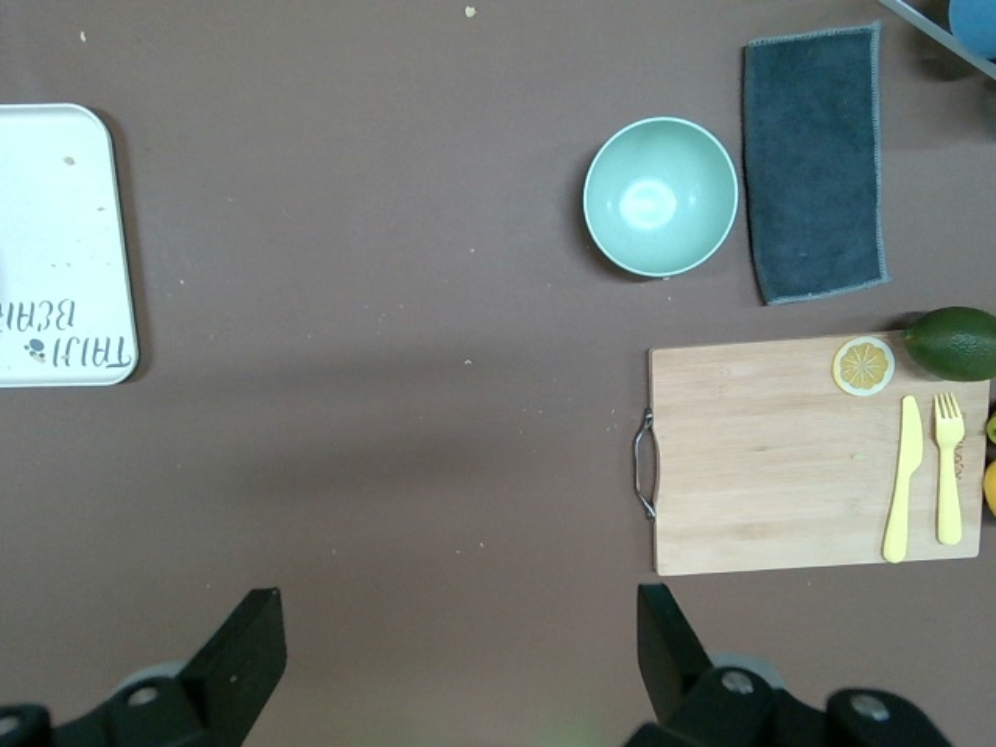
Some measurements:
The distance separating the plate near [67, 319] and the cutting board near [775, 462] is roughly 72.3 centimeters.
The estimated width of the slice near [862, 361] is 5.8 centimeters.
